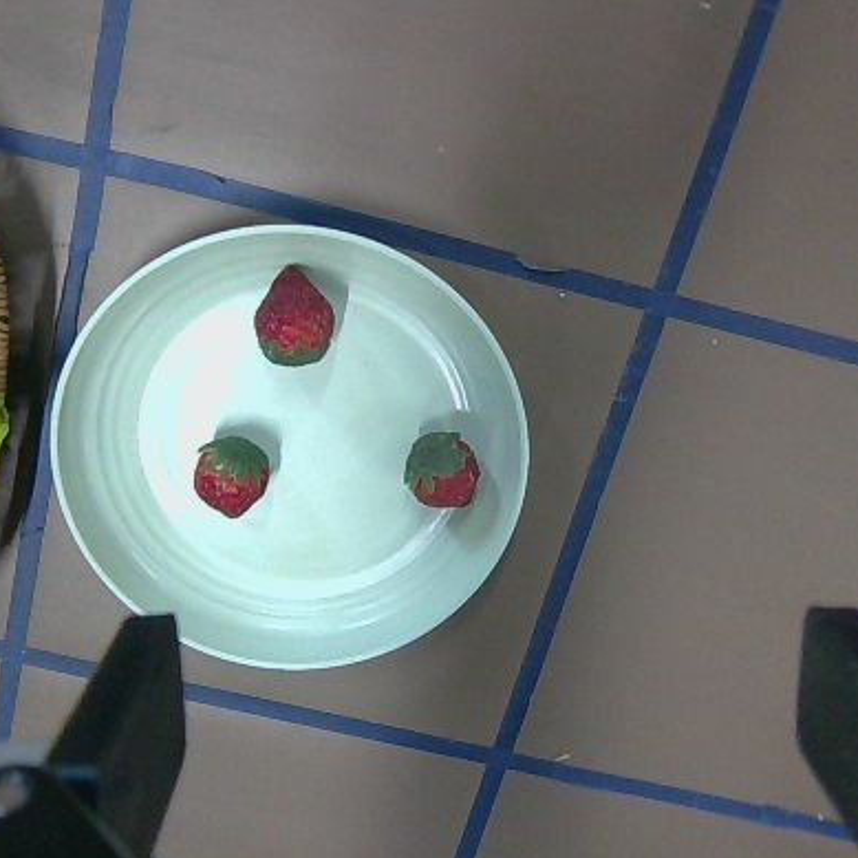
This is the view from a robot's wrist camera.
Operator: To keep the small red strawberry at (296, 314) in view, which half of the photo should you cover, the left or right?
(a) left
(b) right
Robot: (b)
Operator: To hold on to the small red strawberry at (296, 314) with a single half-width crop, which side should I cut away, right or left?
(a) right
(b) left
Robot: (a)
